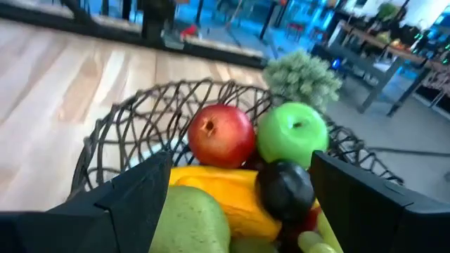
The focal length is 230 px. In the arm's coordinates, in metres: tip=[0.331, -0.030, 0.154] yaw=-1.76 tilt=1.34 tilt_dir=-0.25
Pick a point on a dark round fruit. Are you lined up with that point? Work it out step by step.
Dark round fruit: pixel (285, 186)
Spot straight below the gripper: (207, 243)
Error right in the picture: about 0.066 m
Error up in the picture: about 0.056 m
Picture right, in the arm's axes = (cos(yaw), sin(yaw)) = (cos(-1.76), sin(-1.76)) = (-0.188, -0.982)
Picture up, in the arm's axes = (-sin(yaw), cos(yaw)) = (0.982, -0.188)
Move = error right * picture right + error up * picture up = 0.066 * (-0.188, -0.982) + 0.056 * (0.982, -0.188) = (0.043, -0.075) m
Target = tip + move = (0.331, -0.030) + (0.043, -0.075) = (0.374, -0.105) m
Distance to move = sqrt(0.043^2 + (-0.075)^2) = 0.086 m
Lined up (within 0.02 m)? 0.086 >= 0.02, so no
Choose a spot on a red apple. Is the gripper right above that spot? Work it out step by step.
Red apple: pixel (219, 133)
Spot straight below the gripper: (207, 243)
Error right in the picture: about 0.004 m
Error up in the picture: about 0.114 m
Picture right, in the arm's axes = (cos(yaw), sin(yaw)) = (cos(-1.76), sin(-1.76)) = (-0.188, -0.982)
Picture up, in the arm's axes = (-sin(yaw), cos(yaw)) = (0.982, -0.188)
Move = error right * picture right + error up * picture up = 0.004 * (-0.188, -0.982) + 0.114 * (0.982, -0.188) = (0.111, -0.025) m
Target = tip + move = (0.331, -0.030) + (0.111, -0.025) = (0.442, -0.055) m
Distance to move = sqrt(0.111^2 + (-0.025)^2) = 0.114 m
Lined up (within 0.02 m)? 0.114 >= 0.02, so no
